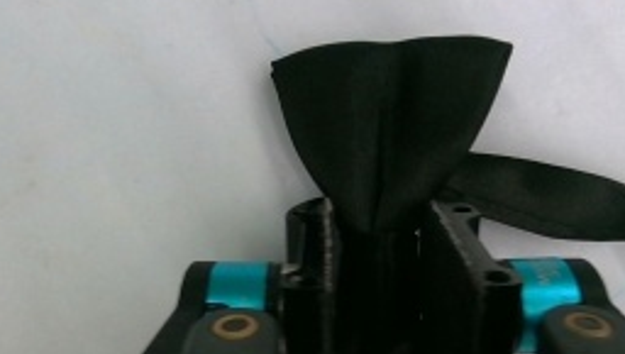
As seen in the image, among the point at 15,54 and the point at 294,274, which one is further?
the point at 15,54

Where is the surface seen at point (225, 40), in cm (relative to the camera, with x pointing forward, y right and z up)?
(11.7, -1.8, 2.9)

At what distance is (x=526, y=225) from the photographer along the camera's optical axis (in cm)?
9.5

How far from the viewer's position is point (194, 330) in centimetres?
6.7

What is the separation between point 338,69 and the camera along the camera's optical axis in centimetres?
9.2

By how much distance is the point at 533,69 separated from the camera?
12.2 cm

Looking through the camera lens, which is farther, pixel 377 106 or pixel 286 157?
pixel 286 157

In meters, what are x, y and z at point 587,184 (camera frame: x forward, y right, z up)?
(0.093, 0.049, -0.001)

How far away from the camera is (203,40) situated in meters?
0.117

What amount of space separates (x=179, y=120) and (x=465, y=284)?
6.9 centimetres

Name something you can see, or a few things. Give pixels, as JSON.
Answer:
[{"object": "black bow tie", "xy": [391, 113]}]

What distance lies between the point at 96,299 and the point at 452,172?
0.247ft

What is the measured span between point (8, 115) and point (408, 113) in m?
0.082

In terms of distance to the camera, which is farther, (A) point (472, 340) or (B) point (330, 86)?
(B) point (330, 86)

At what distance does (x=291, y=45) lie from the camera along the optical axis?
0.387ft

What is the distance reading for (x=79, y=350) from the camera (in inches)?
4.19

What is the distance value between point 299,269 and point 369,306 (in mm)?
19

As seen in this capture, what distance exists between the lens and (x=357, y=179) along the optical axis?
0.298 feet
